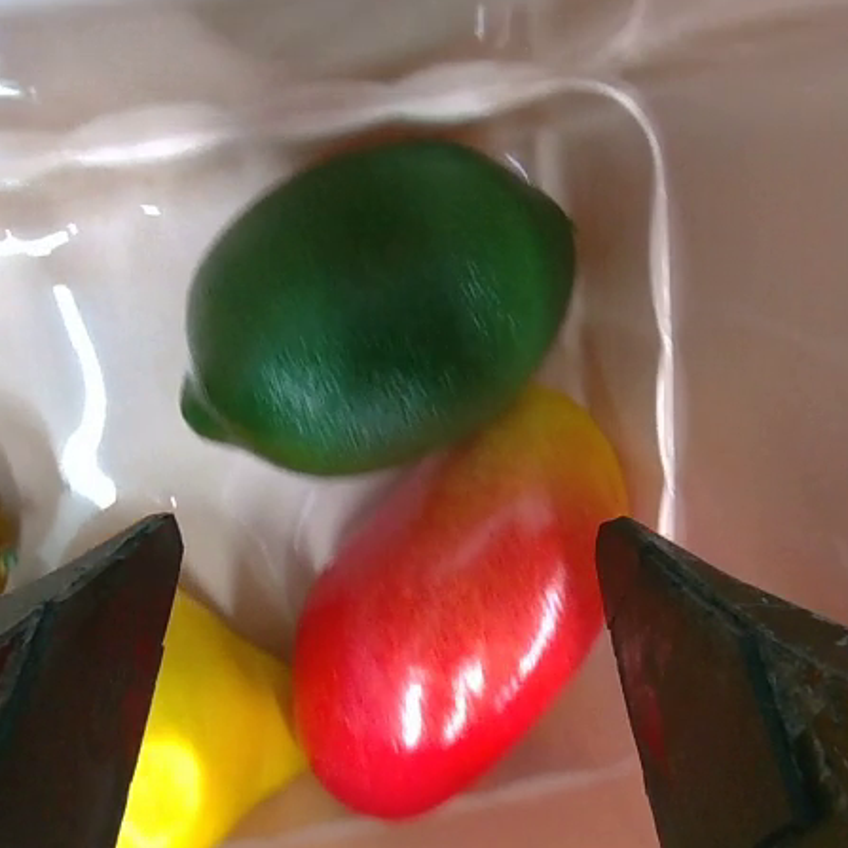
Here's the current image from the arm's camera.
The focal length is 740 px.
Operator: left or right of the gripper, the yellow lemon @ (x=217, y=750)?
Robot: left
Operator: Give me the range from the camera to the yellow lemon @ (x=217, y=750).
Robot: about 17.6 centimeters
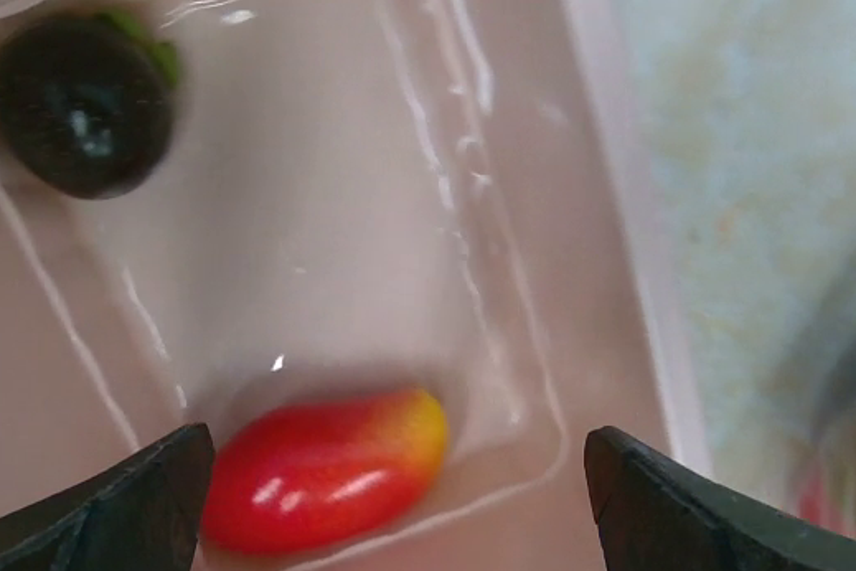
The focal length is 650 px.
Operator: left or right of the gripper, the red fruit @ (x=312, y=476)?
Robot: left
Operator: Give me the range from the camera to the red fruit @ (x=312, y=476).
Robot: about 27.7 centimeters
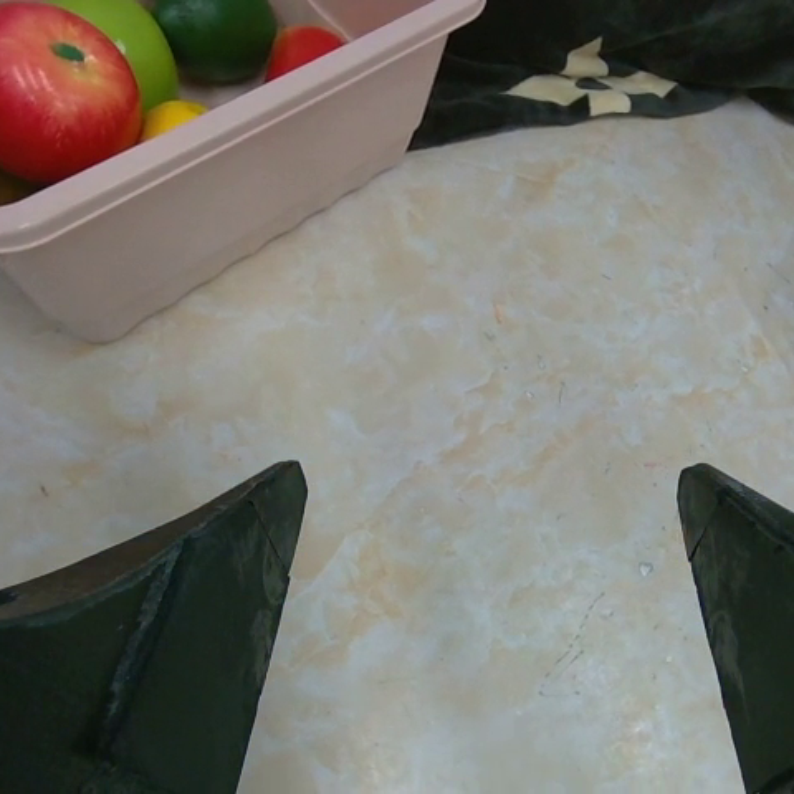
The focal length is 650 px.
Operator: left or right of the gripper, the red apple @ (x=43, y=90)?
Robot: left
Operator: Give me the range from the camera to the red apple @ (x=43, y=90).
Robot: about 28.6 centimeters
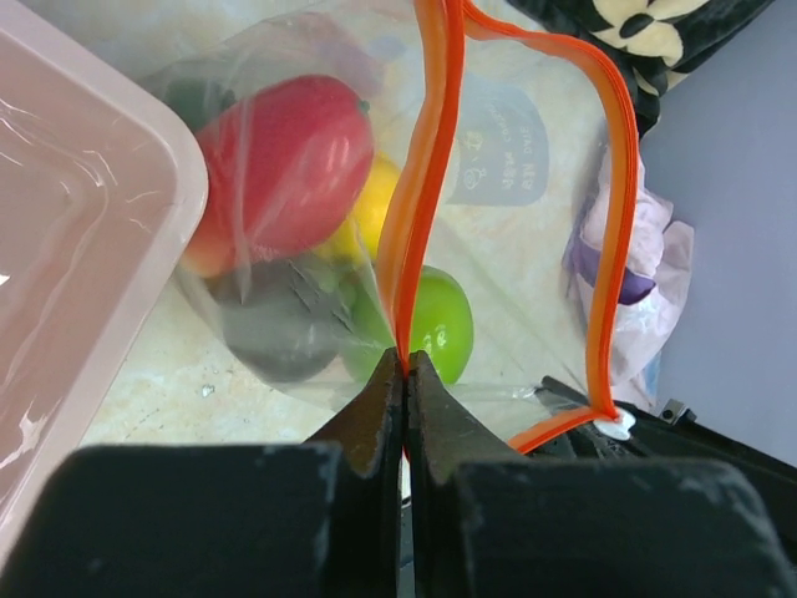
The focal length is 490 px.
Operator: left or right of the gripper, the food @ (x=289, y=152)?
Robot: left
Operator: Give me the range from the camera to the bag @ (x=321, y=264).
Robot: about 23.0 centimeters
